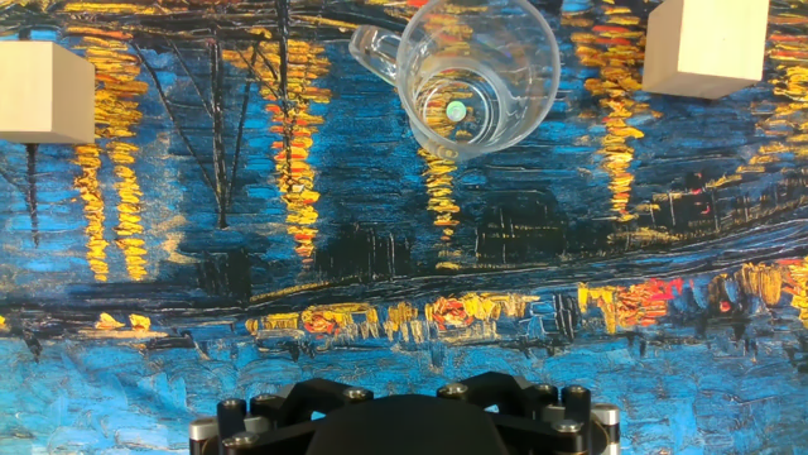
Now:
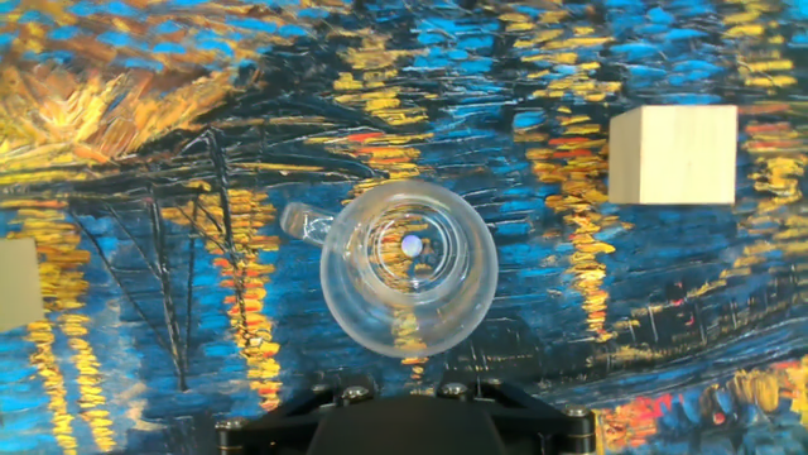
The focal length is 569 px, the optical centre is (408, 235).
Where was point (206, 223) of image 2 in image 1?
[263, 69]
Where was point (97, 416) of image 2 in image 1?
[132, 244]
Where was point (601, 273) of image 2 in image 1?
[629, 157]
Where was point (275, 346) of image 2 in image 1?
[316, 195]
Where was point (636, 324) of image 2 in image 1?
[657, 208]
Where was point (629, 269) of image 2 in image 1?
[654, 156]
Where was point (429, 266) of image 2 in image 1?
[470, 133]
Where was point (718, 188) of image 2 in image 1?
[749, 66]
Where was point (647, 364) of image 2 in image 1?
[663, 246]
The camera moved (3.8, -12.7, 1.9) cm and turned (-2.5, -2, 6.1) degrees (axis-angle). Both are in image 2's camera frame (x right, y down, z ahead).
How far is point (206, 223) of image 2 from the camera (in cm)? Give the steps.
In image 1: (263, 69)
Lens distortion: small
Corrected for the turn = (263, 69) rotated by (2.5, 2, -6.1) degrees = (264, 59)
Disparity in y = 59 - 223 = -164 px
Pixels from centre = 59 - 235 = -176 px
Depth = (focal length * move down - pixels from centre * move ahead) / disparity = (569 * (-12.7) - (-176) * 1.9) / (-164) = (-7226.3 - (-334.4)) / (-164) = -6891.9 / (-164) = 42.0 cm
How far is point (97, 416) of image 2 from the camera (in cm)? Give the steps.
In image 1: (132, 244)
Lens distortion: small
Corrected for the turn = (132, 244) rotated by (2.5, 2, -6.1) degrees = (157, 247)
Disparity in y = 247 - 416 = -169 px
Pixels from centre = 247 - 235 = 12 px
Depth = (focal length * move down - pixels from centre * move ahead) / disparity = (569 * (-12.7) - 12 * 1.9) / (-169) = (-7226.3 - 22.8) / (-169) = -7249.1 / (-169) = 42.9 cm
